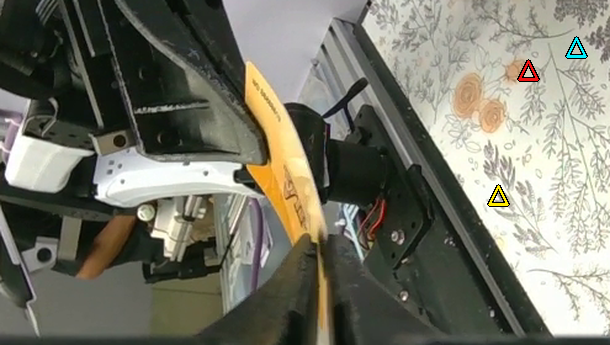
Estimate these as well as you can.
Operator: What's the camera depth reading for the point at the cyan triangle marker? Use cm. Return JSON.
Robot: {"answer_cm": 35.4}
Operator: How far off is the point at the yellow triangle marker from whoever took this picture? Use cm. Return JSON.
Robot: {"answer_cm": 39.9}
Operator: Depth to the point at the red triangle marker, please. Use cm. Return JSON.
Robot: {"answer_cm": 39.3}
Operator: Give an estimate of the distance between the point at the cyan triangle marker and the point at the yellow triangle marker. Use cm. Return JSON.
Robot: {"answer_cm": 11.8}
